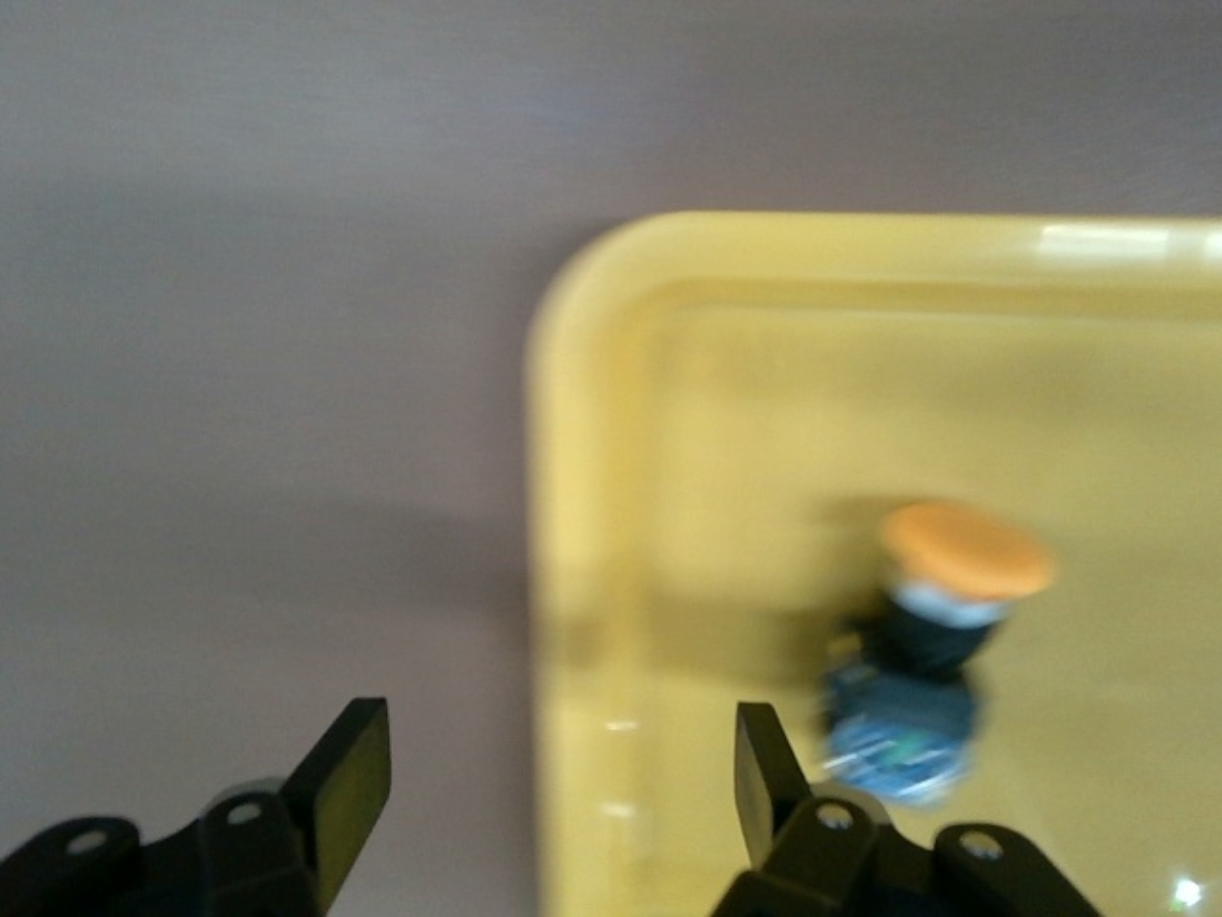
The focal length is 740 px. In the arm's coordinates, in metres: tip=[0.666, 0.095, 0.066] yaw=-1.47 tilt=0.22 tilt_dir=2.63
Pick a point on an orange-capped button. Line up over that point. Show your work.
Orange-capped button: pixel (925, 650)
Going straight down, the gripper lands at: (590, 644)
Offset right in the image ≈ 0.088 m
Offset up in the image ≈ 0.001 m
Image right, in the arm's axes = (cos(yaw), sin(yaw)) = (cos(-1.47), sin(-1.47)) = (0.101, -0.995)
Image up, in the arm's axes = (-sin(yaw), cos(yaw)) = (0.995, 0.101)
Move = offset right × image right + offset up × image up = 0.088 × (0.101, -0.995) + 0.001 × (0.995, 0.101) = (0.010, -0.087) m
Goal = tip + move = (0.666, 0.095) + (0.010, -0.087) = (0.676, 0.008) m
Distance to move = √(0.010² + (-0.087)²) = 0.088 m
Lined up to begin with (within 0.02 m)? 0.088 ≥ 0.02, so no
